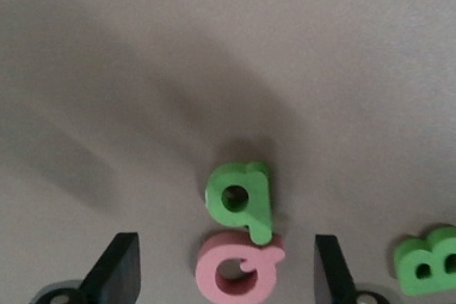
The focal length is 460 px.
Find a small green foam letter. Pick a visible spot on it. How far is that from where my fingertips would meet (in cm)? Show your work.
Where the fingertips would meet: at (225, 272), depth ~ 16.4 cm
Small green foam letter: at (239, 200), depth ~ 18.1 cm
Ahead = object depth - fingertip depth = 18.1 - 16.4 = 1.7 cm
Right of the fingertips ~ 0.4 cm
Down from the fingertips ~ -2.2 cm
Distance = sqrt(ahead**2 + right**2 + down**2) = sqrt(1.7**2 + 0.4**2 + (-2.2)**2) = 2.8 cm
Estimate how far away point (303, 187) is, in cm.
18.1
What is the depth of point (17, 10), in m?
0.159
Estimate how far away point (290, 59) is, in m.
0.164
